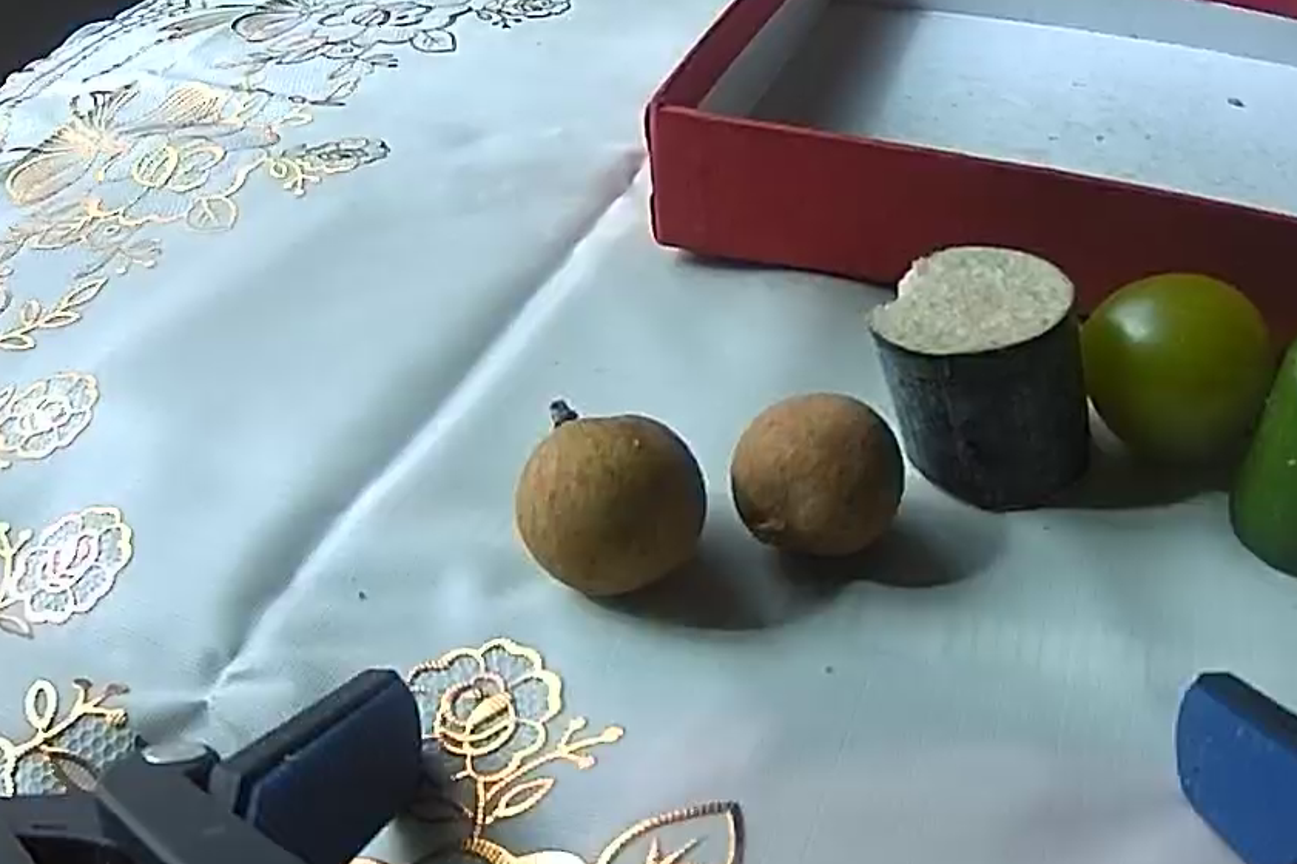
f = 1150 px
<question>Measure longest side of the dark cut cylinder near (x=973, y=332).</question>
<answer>around 4.6 centimeters</answer>
